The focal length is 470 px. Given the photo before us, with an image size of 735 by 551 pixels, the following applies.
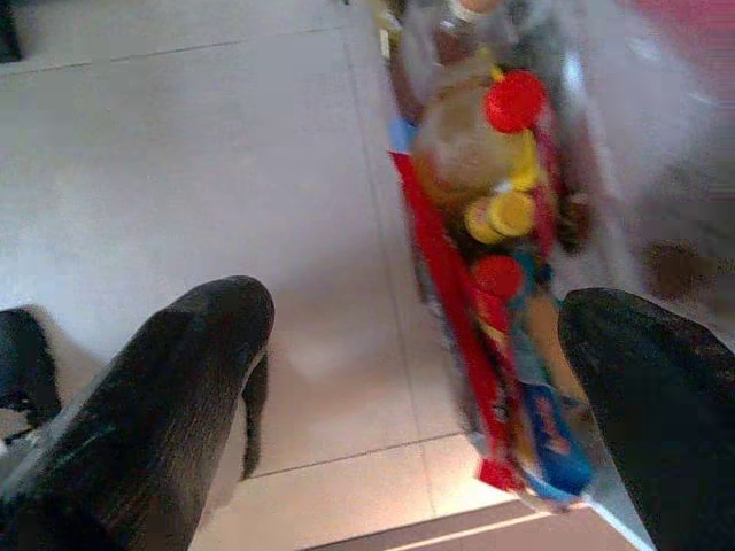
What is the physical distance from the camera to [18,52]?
601mm

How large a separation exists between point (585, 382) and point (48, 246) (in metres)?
0.70

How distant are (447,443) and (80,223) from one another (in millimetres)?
593

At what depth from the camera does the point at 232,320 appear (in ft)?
0.27

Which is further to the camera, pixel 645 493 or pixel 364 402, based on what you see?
pixel 364 402

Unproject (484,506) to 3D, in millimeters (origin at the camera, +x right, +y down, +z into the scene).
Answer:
(175, 356, 696)

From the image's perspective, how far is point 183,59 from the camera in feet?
2.05

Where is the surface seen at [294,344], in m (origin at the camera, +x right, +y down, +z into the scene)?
(-0.101, 0.105, 0.648)

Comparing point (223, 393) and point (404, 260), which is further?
point (404, 260)

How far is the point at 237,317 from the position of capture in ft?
0.28

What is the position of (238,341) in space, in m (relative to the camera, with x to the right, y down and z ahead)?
(-0.024, 0.013, 0.085)

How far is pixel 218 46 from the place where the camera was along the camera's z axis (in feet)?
2.06

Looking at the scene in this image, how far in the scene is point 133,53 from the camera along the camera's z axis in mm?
617

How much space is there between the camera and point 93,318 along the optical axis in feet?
2.04

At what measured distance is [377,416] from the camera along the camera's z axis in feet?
2.19

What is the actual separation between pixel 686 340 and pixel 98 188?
0.69 metres

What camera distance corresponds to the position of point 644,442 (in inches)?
2.94

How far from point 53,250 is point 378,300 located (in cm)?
43.7

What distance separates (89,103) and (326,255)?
14.61 inches

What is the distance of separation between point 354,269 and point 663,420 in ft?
1.92

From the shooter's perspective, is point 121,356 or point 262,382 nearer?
point 121,356
